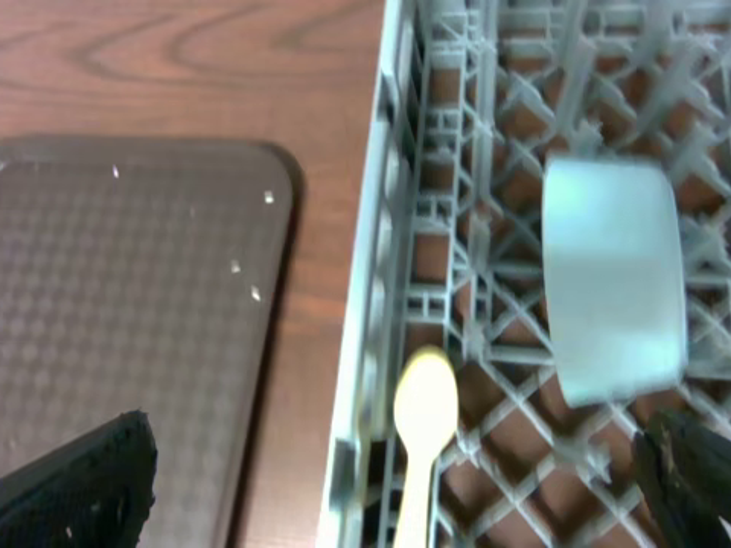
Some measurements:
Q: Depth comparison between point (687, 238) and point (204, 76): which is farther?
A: point (204, 76)
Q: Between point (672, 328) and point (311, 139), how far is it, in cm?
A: 28.1
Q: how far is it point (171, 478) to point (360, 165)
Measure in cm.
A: 24.7
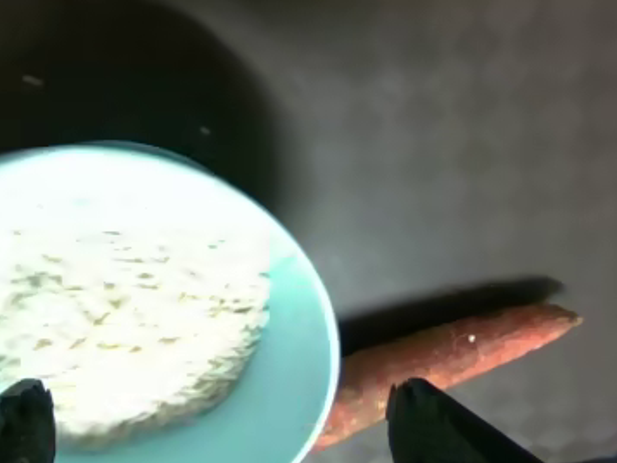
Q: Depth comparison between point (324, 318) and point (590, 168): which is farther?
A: point (590, 168)
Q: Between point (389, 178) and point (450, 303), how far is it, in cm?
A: 5.3
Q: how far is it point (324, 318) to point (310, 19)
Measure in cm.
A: 8.1
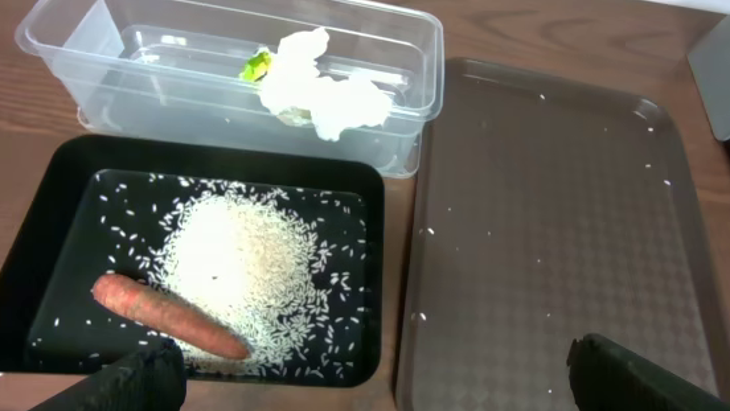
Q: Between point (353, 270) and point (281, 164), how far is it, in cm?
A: 11.3
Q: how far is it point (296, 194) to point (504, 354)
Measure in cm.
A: 23.0
